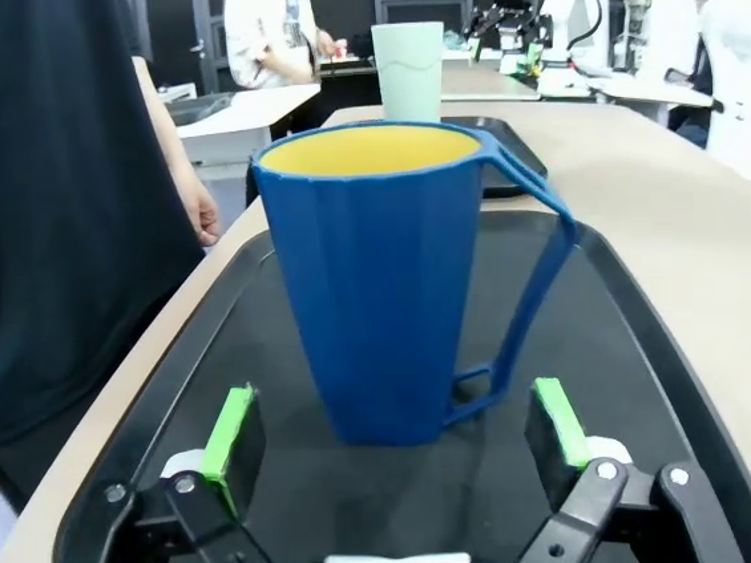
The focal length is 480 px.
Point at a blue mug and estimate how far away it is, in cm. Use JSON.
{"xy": [371, 202], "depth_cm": 12.7}
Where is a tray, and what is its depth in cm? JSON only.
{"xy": [465, 493], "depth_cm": 16.2}
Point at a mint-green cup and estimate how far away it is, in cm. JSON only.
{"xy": [410, 48], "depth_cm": 51.3}
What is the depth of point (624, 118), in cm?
77.5
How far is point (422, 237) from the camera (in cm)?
13.6
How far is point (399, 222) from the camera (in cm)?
13.2
